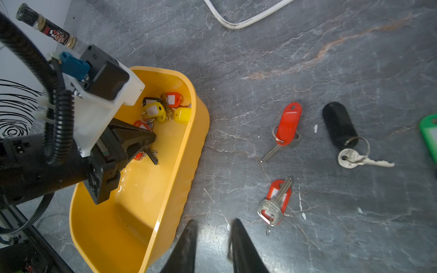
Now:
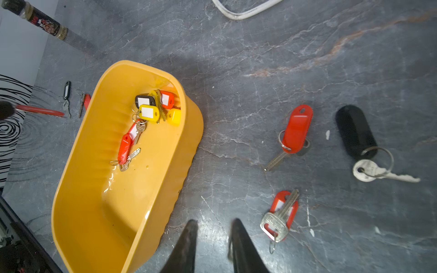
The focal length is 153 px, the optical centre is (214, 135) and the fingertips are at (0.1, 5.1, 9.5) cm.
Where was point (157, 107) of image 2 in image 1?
[164, 107]
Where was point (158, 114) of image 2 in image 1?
[165, 113]
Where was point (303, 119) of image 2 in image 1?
[293, 115]
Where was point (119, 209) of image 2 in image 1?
[132, 208]
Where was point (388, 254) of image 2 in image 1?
[369, 230]
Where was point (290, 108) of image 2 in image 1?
[282, 106]
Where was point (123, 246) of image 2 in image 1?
[140, 244]
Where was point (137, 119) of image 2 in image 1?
[144, 119]
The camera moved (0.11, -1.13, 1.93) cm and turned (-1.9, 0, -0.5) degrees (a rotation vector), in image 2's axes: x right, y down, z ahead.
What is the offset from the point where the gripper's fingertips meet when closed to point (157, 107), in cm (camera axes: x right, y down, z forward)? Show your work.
In image 1: (164, 107)
Lens distortion: small
Without the rotation = (164, 107) rotated by (1.9, 0, 0.5) degrees = (164, 101)
Parallax in x = 164 − 157 = 7 px, too small to triangulate
Depth ≈ 22.9 cm
Right of the camera ≈ -8.5 cm
Down from the camera ≈ -3.9 cm
Offset = (right, down, depth) − fingertips = (-8.5, -3.9, 22.9) − (0.1, 5.1, 9.5) = (-8.6, -9.0, 13.4) cm
If I closed now, would that point be between the fingertips? no
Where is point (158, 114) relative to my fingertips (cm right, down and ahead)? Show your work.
In image 1: (165, 113)
Lens distortion: small
Without the rotation = (165, 113) rotated by (1.9, 0, 0.5) degrees = (165, 107)
Parallax in x = 165 − 158 = 7 px, too small to triangulate
Depth ≈ 22.9 cm
Right of the camera ≈ -8.3 cm
Down from the camera ≈ -3.0 cm
Offset = (right, down, depth) − fingertips = (-8.3, -3.0, 22.9) − (0.1, 5.1, 9.5) = (-8.4, -8.1, 13.4) cm
If I closed now, would that point be between the fingertips? no
